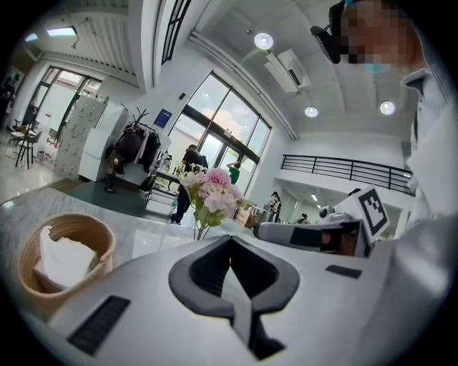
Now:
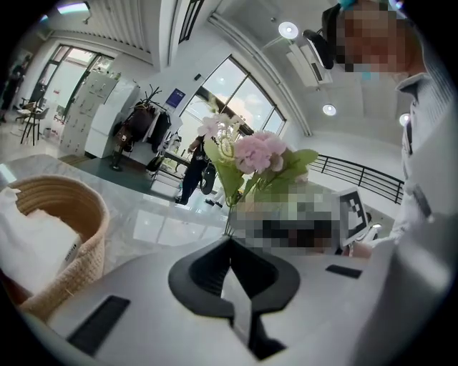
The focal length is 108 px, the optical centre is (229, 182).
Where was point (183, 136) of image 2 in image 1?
[173, 154]
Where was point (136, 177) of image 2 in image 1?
[130, 198]
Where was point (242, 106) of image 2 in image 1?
[229, 117]
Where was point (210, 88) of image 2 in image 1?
[195, 106]
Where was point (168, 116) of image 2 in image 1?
[157, 136]
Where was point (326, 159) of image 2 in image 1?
[315, 159]
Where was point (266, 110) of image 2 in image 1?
[252, 119]
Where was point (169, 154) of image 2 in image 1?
[160, 173]
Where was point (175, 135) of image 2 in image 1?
[165, 154]
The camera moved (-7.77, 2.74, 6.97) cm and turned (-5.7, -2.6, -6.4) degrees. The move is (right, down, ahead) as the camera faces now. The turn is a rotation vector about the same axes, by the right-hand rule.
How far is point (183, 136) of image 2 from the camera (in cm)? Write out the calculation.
Match in image 1: (173, 154)
Lens distortion: small
With the camera's turn undone = (173, 154) rotated by (5.7, 2.6, 6.4) degrees = (181, 137)
Parallax in x = 181 - 183 = -2 px, too small to triangulate
Depth ≈ 289.4 cm
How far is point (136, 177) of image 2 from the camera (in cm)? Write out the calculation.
Match in image 1: (130, 198)
Lens distortion: too large to triangulate
Depth ≈ 181.8 cm
